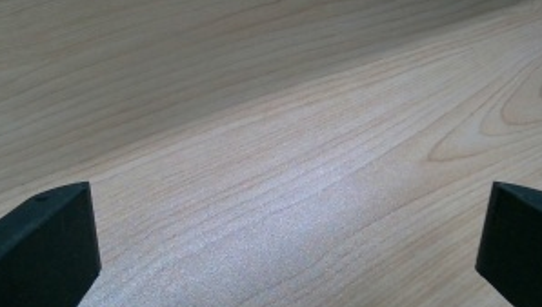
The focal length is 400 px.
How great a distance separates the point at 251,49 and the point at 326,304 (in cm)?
15.2

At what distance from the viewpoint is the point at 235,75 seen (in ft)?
0.701

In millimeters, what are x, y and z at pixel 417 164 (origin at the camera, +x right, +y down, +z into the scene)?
(66, 5, 184)

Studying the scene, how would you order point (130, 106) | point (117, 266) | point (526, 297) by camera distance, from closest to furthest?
1. point (526, 297)
2. point (117, 266)
3. point (130, 106)

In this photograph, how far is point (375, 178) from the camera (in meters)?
0.175

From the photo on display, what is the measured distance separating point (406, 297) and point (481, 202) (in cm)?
6.2

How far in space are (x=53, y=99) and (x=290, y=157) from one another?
4.60 inches

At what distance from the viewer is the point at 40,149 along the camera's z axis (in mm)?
163

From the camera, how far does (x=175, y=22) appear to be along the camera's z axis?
9.59 inches

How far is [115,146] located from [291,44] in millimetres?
124

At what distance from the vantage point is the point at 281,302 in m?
0.132

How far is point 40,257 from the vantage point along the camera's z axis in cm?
6.6

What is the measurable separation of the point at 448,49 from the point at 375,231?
15.3 cm

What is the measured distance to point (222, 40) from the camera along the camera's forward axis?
0.235 meters

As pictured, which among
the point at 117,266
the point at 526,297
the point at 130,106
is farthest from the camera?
the point at 130,106

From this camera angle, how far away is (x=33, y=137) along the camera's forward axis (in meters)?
0.168

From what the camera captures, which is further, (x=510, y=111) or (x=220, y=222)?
(x=510, y=111)

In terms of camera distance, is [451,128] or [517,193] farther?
[451,128]

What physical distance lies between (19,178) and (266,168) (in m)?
0.101

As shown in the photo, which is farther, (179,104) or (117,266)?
(179,104)

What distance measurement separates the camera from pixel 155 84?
0.662 ft

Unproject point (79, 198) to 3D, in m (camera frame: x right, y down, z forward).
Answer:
(-0.040, 0.009, 0.079)

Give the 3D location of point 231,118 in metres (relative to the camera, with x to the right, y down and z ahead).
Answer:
(-0.019, -0.016, 0.191)
